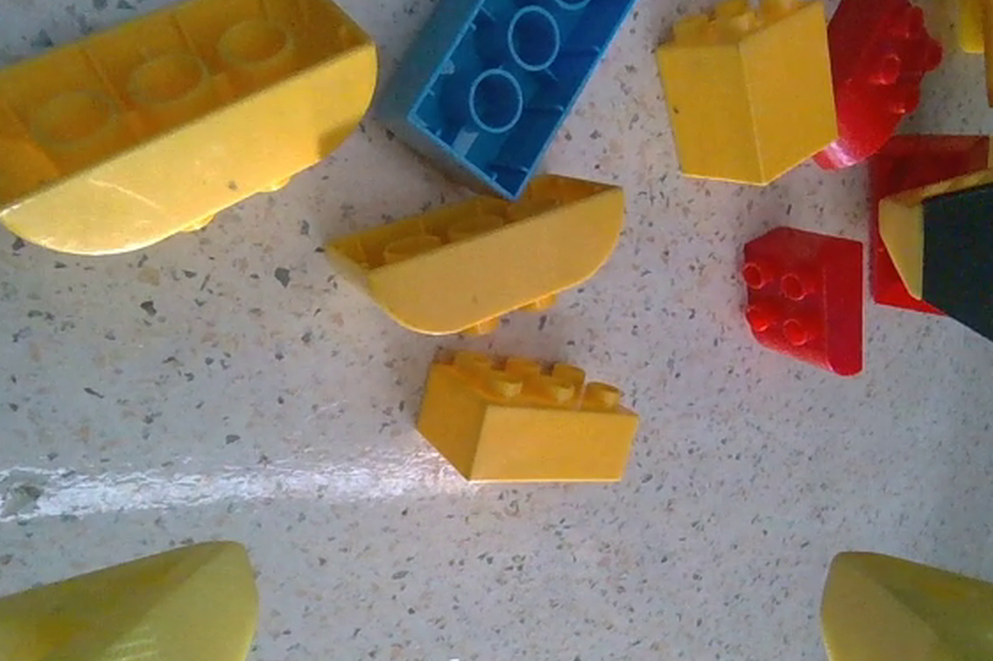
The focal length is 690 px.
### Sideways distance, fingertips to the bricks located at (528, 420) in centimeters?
left: 0.2

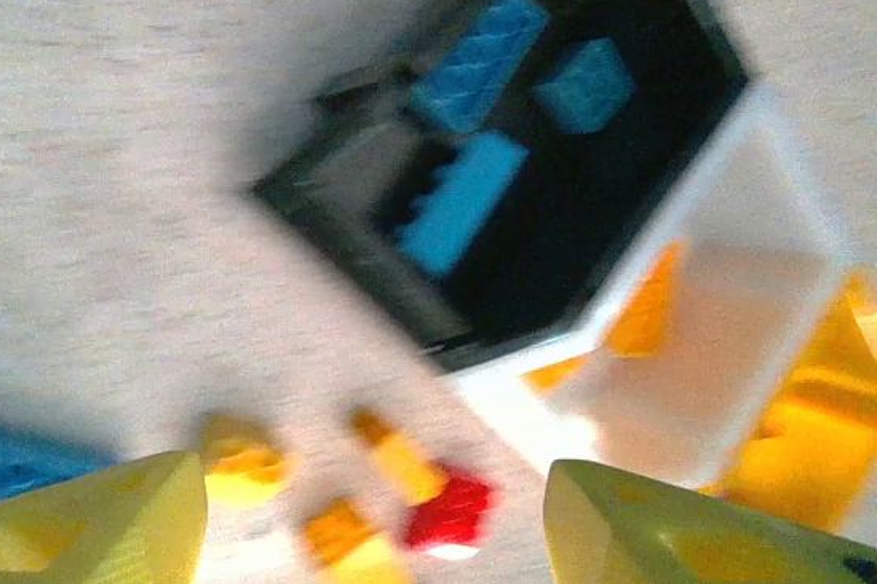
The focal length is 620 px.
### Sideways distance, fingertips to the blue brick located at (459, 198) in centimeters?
right: 3.5

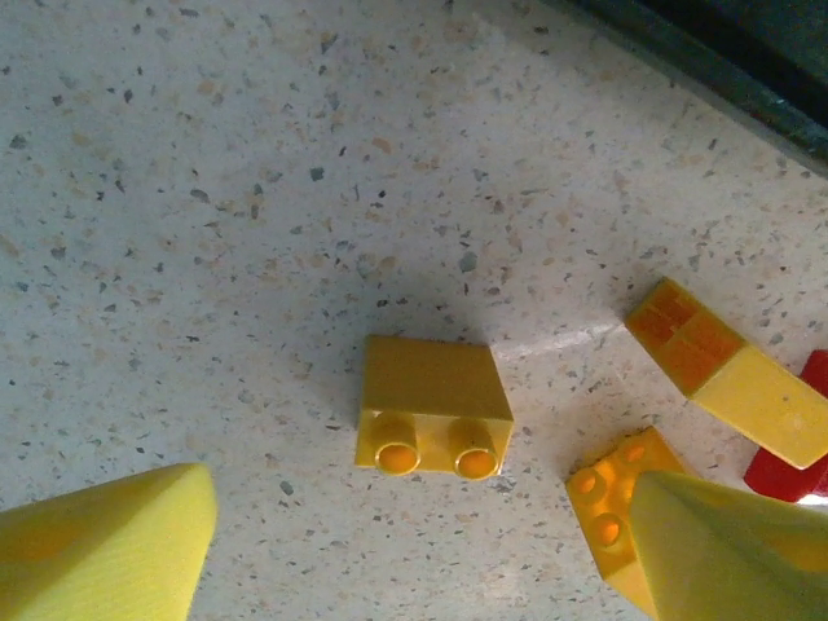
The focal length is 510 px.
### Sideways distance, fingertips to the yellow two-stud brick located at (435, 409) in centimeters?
right: 0.3

